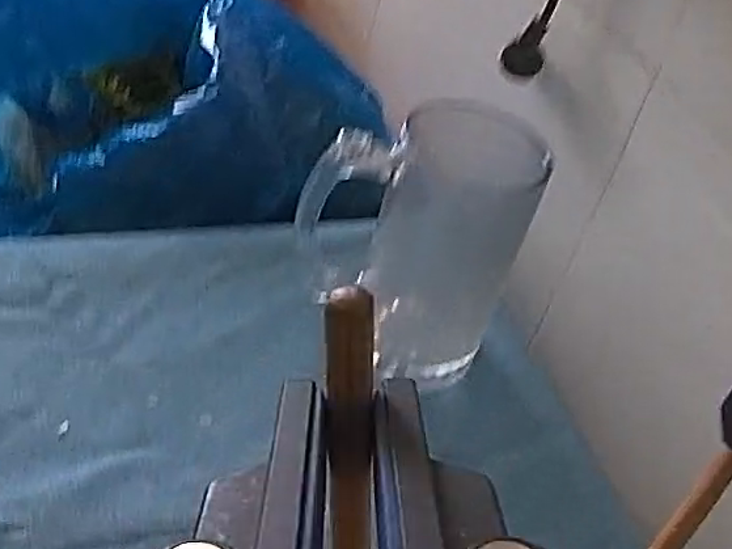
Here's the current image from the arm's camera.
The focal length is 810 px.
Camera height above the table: 0.354 metres
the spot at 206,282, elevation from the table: 0.000 metres
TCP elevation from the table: 0.250 metres
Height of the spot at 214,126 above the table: 0.034 metres
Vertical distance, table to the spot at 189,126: 0.037 metres
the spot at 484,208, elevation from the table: 0.133 metres
